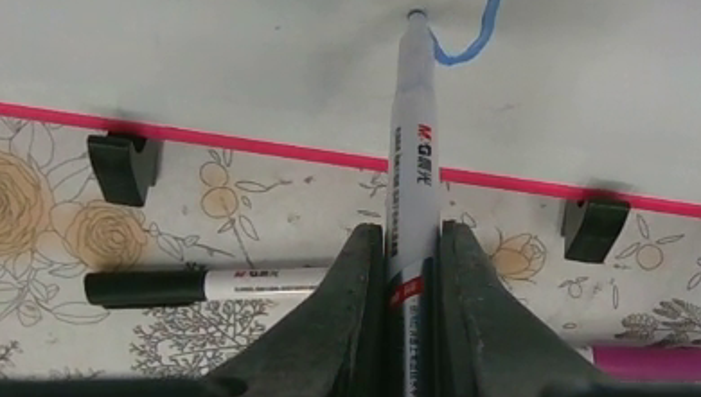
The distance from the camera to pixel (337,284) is 4.4 in.
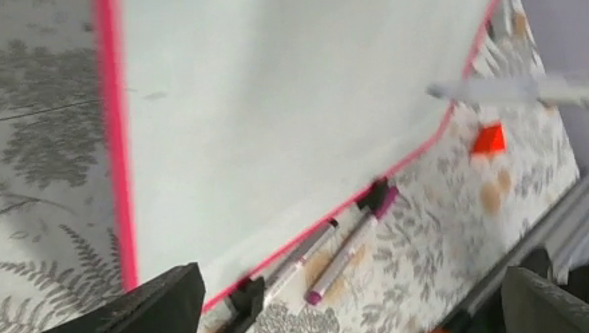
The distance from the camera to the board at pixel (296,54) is 11.8 in.
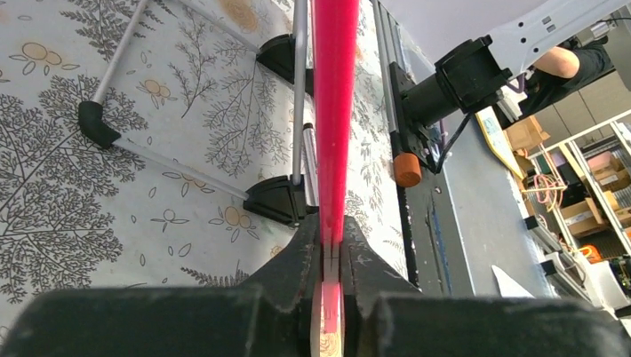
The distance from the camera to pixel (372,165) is 16.3 in.
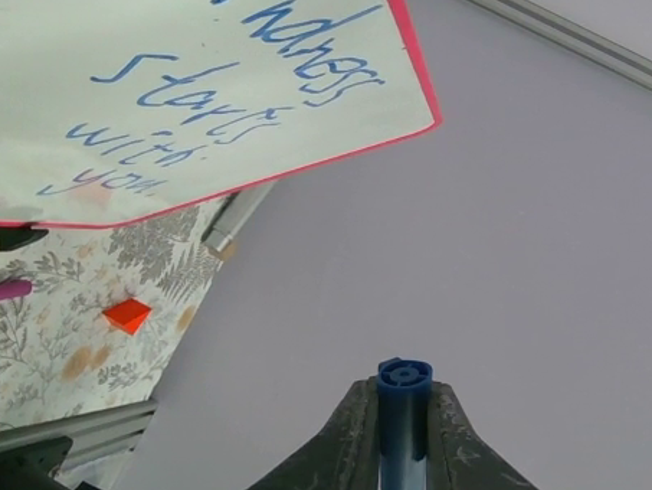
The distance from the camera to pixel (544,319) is 32.3 in.
